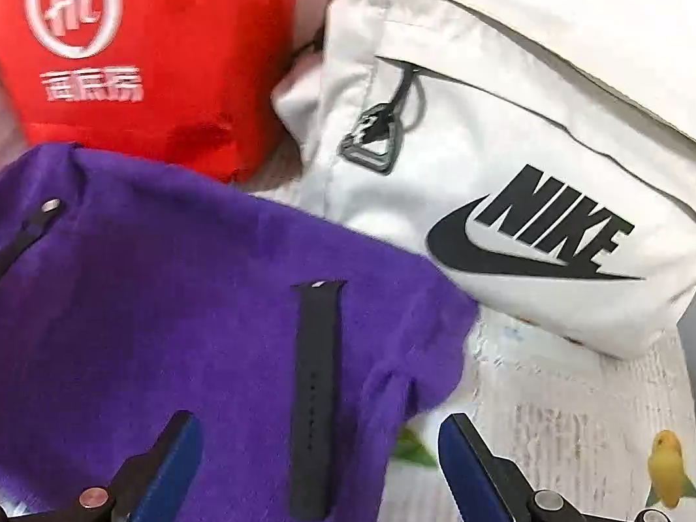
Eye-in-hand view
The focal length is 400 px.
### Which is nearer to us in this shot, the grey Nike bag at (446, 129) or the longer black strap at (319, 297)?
grey Nike bag

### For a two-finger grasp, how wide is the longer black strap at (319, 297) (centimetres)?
2.1

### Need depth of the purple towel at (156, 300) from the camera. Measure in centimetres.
22.6

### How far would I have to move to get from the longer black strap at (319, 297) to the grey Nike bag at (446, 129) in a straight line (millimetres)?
119

